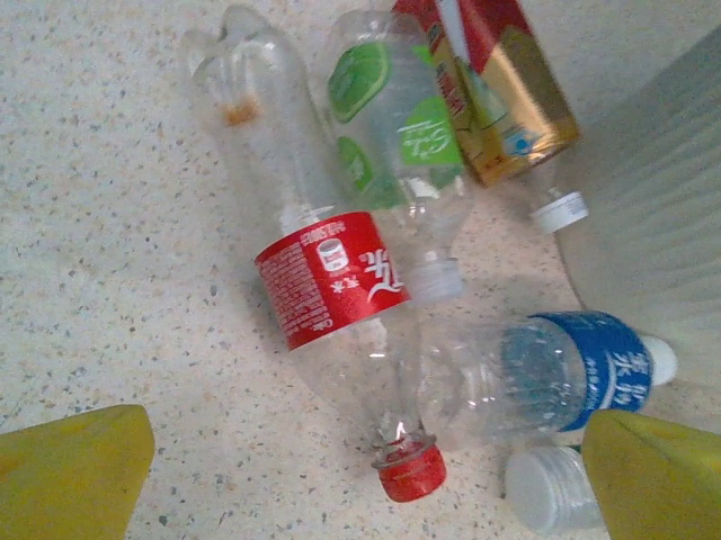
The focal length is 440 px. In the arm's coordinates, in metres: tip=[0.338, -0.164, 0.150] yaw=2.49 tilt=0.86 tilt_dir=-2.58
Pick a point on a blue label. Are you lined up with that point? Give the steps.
Blue label: at (620, 366)
Spot straight below the gripper: (264, 420)
Offset right in the picture ≈ 0.162 m
Offset up in the picture ≈ 0.025 m
Picture right, in the arm's axes = (cos(yaw), sin(yaw)) = (cos(2.49), sin(2.49)) = (-0.795, 0.606)
Picture up, in the arm's axes = (-sin(yaw), cos(yaw)) = (-0.606, -0.795)
Move = offset right × picture right + offset up × picture up = 0.162 × (-0.795, 0.606) + 0.025 × (-0.606, -0.795) = (-0.144, 0.078) m
New position = tip + move = (0.338, -0.164) + (-0.144, 0.078) = (0.194, -0.086) m
Length of the move = √((-0.144)² + 0.078²) = 0.164 m
Lined up (within 0.02 m)? 0.164 ≥ 0.02, so no
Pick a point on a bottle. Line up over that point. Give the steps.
Bottle: at (336, 293)
Spot straight below the gripper: (264, 420)
Offset right in the picture ≈ 0.016 m
Offset up in the picture ≈ 0.050 m
Picture right, in the arm's axes = (cos(yaw), sin(yaw)) = (cos(2.49), sin(2.49)) = (-0.795, 0.606)
Picture up, in the arm's axes = (-sin(yaw), cos(yaw)) = (-0.606, -0.795)
Move = offset right × picture right + offset up × picture up = 0.016 × (-0.795, 0.606) + 0.050 × (-0.606, -0.795) = (-0.043, -0.030) m
New position = tip + move = (0.338, -0.164) + (-0.043, -0.030) = (0.295, -0.194) m
Length of the move = √((-0.043)² + (-0.030)²) = 0.052 m
Lined up already (within 0.02 m)? 0.052 ≥ 0.02, so no
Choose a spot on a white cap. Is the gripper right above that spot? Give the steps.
White cap: at (665, 359)
Spot straight below the gripper: (264, 420)
Offset right in the picture ≈ 0.219 m
Offset up in the picture ≈ 0.033 m
Picture right, in the arm's axes = (cos(yaw), sin(yaw)) = (cos(2.49), sin(2.49)) = (-0.795, 0.606)
Picture up, in the arm's axes = (-sin(yaw), cos(yaw)) = (-0.606, -0.795)
Move = offset right × picture right + offset up × picture up = 0.219 × (-0.795, 0.606) + 0.033 × (-0.606, -0.795) = (-0.194, 0.106) m
New position = tip + move = (0.338, -0.164) + (-0.194, 0.106) = (0.144, -0.058) m
Length of the move = √((-0.194)² + 0.106²) = 0.221 m
Lined up (within 0.02 m)? 0.221 ≥ 0.02, so no
